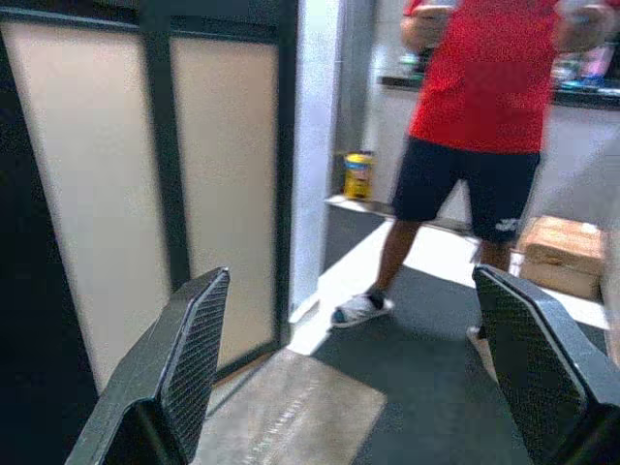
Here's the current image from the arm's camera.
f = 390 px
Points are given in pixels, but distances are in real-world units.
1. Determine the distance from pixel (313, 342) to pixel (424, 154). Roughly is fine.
70 cm
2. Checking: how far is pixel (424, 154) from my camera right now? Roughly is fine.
111 cm
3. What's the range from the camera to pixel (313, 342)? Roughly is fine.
132 cm
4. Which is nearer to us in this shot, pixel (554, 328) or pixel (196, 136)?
Pixel (554, 328)
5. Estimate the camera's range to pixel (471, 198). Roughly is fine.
112 cm
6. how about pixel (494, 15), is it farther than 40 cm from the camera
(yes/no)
Yes
